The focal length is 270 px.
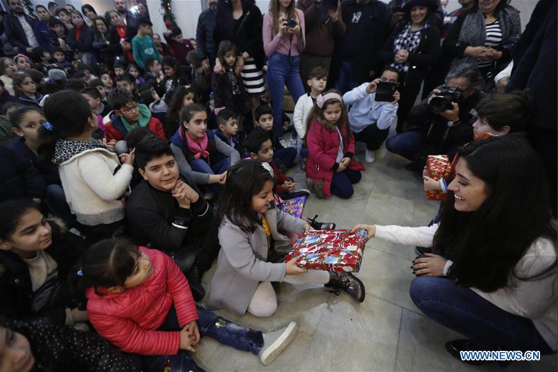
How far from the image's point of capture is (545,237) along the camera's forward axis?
1.07m

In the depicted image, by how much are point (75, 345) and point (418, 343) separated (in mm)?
1660

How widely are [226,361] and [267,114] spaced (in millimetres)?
2217

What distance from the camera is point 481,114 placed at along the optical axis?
1840 mm

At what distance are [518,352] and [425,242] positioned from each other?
0.61m

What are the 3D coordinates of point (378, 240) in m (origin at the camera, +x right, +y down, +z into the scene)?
(0.79, 0.43, 2.15)

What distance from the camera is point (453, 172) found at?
172 centimetres

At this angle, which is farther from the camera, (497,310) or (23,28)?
(23,28)

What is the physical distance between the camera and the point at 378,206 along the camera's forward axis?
101 inches

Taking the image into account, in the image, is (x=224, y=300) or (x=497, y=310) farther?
(x=224, y=300)

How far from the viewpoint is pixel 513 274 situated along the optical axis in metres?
1.13

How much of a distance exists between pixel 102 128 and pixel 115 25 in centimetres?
342

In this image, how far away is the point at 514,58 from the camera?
195 centimetres

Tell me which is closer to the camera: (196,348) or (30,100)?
(196,348)

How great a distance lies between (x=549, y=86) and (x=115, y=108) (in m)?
3.08

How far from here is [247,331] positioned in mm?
1444

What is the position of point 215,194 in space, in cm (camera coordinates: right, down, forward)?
(-62, 8, 261)

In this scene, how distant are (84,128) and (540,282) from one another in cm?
238

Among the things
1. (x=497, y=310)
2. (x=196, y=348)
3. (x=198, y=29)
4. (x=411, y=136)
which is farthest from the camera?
(x=198, y=29)

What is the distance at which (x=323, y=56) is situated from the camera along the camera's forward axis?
3486 mm

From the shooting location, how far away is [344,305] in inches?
66.0

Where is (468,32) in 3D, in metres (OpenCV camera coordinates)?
(1.92, -1.55, 2.73)

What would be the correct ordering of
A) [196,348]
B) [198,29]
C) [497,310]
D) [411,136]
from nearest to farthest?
[497,310] < [196,348] < [411,136] < [198,29]
